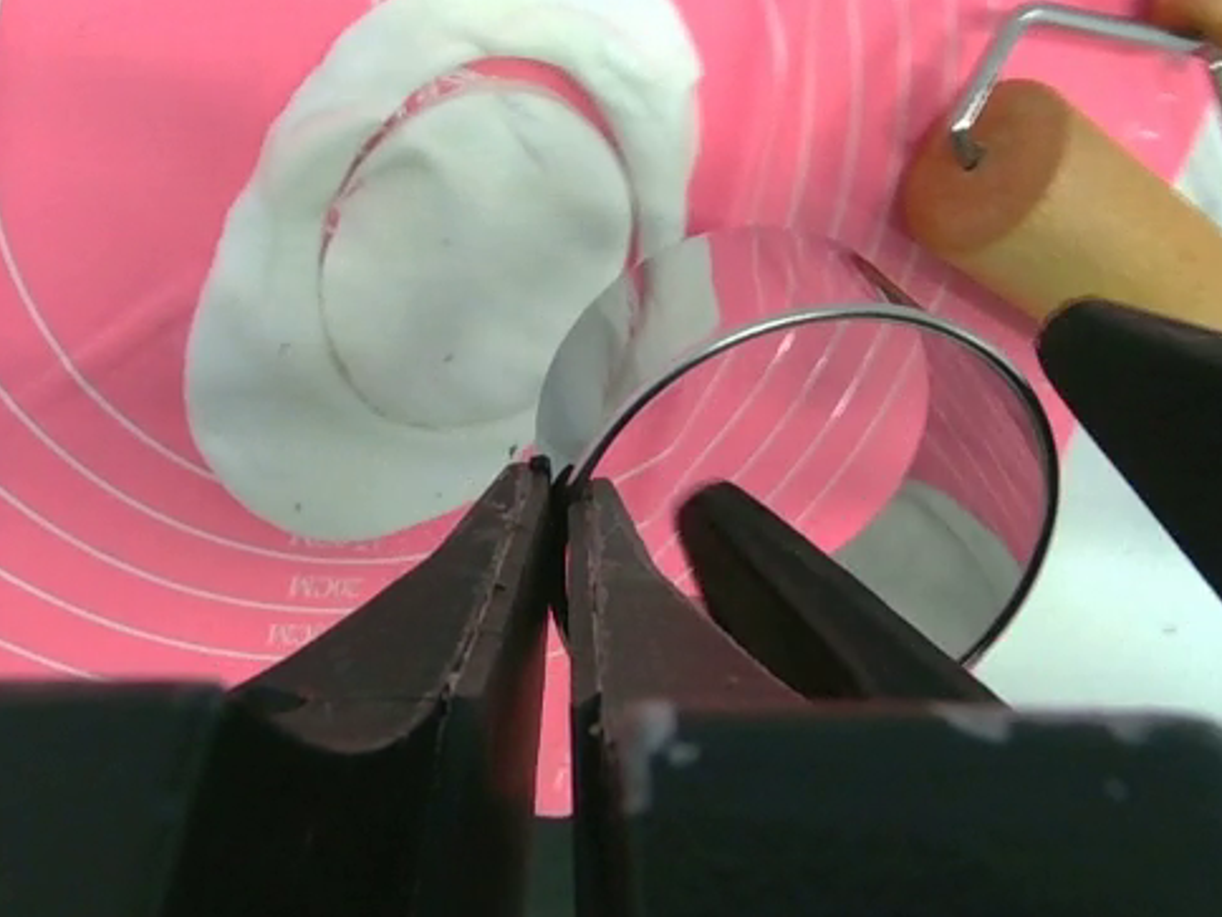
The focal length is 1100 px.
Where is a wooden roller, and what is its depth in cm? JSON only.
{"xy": [1054, 221], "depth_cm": 21.4}
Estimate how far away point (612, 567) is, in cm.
10.5
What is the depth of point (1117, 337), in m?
0.158
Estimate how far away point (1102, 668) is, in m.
0.350
